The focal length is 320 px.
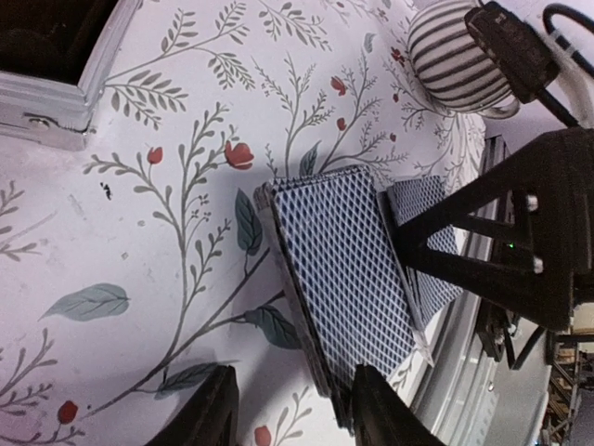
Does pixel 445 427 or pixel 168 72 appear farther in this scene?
pixel 445 427

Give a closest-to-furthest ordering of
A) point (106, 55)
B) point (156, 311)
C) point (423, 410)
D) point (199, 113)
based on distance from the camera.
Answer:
1. point (106, 55)
2. point (156, 311)
3. point (199, 113)
4. point (423, 410)

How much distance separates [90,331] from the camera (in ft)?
0.25

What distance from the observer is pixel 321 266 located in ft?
0.31

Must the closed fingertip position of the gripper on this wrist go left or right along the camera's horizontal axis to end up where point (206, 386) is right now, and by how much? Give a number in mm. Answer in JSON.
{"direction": "left", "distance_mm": 24}

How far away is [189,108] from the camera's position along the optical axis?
10.7cm

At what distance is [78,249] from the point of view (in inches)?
3.04

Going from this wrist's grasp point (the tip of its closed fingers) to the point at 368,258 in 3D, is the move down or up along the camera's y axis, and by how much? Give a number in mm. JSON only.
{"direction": "up", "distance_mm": 37}

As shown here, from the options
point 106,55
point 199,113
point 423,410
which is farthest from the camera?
point 423,410

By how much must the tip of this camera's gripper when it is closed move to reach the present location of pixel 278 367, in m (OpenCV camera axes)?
(-0.006, 0.004, 0.017)

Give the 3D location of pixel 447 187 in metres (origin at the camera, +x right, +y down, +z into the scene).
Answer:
(0.119, -0.025, 0.225)

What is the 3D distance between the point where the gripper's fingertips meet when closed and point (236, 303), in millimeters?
33

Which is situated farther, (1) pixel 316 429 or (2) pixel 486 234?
(2) pixel 486 234

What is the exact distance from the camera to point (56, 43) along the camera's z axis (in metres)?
0.07

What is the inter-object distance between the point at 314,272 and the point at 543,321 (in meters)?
0.08

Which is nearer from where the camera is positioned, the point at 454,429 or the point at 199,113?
the point at 199,113

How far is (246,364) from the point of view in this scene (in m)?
0.10

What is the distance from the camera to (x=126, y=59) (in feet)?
0.31

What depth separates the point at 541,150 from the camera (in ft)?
0.25

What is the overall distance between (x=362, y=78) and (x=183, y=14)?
0.11 metres

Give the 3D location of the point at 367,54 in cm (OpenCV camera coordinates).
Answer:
(4.9, -11.1, 19.0)

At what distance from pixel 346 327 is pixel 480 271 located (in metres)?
0.06

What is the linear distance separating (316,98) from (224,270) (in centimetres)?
9.6

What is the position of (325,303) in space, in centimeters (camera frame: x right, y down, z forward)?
(0.9, 2.5, 9.3)

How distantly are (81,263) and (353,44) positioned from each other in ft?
0.64

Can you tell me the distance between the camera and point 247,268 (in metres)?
0.11

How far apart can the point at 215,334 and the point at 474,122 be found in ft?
1.14
